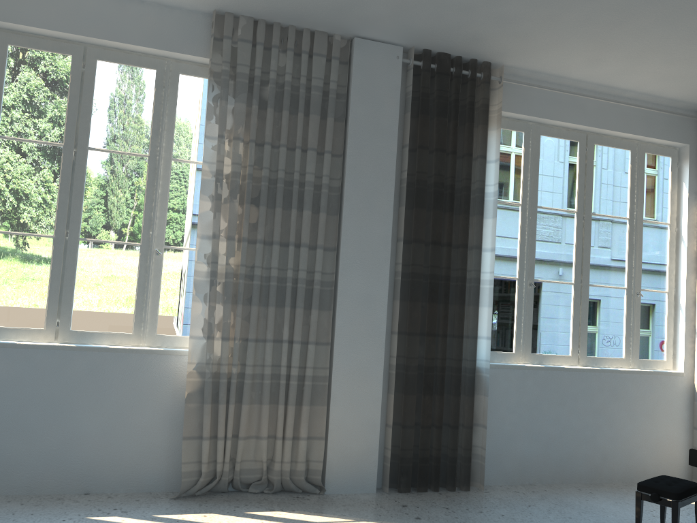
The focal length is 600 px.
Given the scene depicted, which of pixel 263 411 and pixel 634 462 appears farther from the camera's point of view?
pixel 634 462

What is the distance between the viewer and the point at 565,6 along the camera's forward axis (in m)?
3.77

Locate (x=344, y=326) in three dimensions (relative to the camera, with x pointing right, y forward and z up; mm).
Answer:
(-26, 4211, -400)

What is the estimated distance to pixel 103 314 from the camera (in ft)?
13.0

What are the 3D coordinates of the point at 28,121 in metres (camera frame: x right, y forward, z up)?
(-2.07, 3.90, 0.95)

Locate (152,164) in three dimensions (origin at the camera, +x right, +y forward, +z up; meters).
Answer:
(-1.33, 4.11, 0.71)

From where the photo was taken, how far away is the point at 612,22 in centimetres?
393

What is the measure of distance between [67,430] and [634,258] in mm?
4603

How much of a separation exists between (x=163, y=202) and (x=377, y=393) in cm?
198

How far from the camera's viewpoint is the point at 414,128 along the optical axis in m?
4.55

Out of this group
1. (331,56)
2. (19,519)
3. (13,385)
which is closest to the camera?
(19,519)

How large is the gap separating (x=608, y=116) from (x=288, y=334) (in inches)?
129

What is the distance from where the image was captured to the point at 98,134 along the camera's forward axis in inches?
158

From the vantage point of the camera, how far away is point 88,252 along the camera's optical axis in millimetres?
3965

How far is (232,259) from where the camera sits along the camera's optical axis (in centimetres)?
402

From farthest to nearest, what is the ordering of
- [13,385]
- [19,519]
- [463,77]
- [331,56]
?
[463,77], [331,56], [13,385], [19,519]

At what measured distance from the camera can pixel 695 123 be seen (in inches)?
211

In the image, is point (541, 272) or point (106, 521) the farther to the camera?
point (541, 272)

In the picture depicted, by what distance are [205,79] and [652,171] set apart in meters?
3.87

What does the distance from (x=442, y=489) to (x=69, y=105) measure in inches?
146

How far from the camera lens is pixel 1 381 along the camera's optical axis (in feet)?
12.1

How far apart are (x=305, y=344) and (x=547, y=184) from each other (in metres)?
2.45
